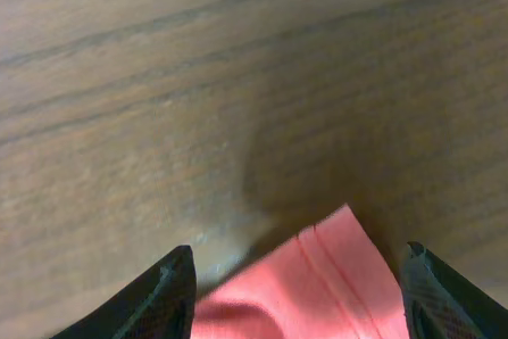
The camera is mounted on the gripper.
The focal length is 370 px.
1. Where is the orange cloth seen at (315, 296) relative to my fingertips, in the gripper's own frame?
right 7 mm, down 26 mm, forward 17 mm
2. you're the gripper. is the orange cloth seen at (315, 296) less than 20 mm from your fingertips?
no
